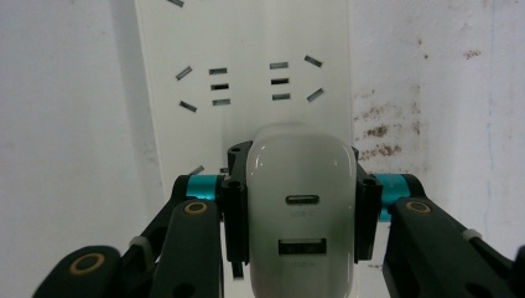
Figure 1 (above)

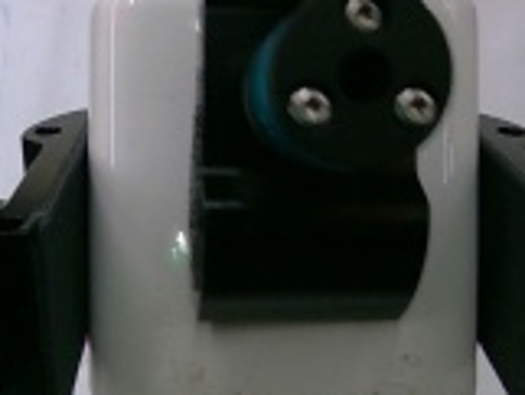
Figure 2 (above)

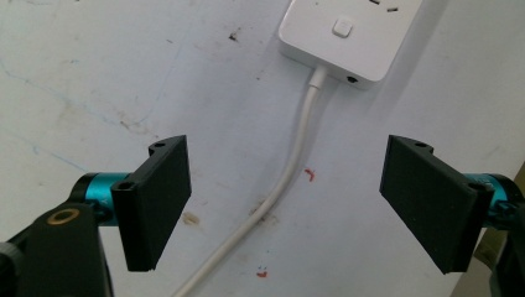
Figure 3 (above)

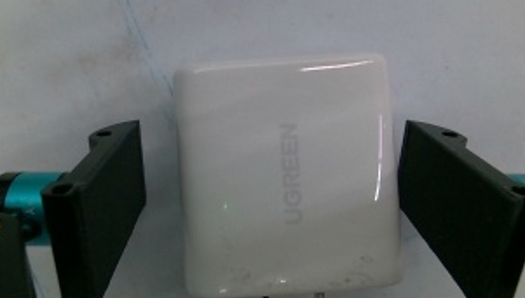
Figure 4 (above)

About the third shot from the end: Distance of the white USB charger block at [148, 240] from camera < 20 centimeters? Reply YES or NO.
YES
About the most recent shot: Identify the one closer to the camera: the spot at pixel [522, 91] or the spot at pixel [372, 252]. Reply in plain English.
The spot at pixel [372, 252], I think.
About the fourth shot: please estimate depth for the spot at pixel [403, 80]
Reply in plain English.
Close to 10.6 centimeters.
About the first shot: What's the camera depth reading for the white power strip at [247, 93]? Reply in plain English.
Close to 11.1 centimeters.
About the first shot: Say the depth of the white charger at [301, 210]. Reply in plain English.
Close to 7.9 centimeters.
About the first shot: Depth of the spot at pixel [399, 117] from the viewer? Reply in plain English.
Roughly 14.1 centimeters from the viewpoint.
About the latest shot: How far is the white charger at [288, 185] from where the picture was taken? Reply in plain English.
Depth: 7.5 centimeters.
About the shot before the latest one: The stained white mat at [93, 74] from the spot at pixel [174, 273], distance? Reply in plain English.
Straight line: 19.8 centimeters.
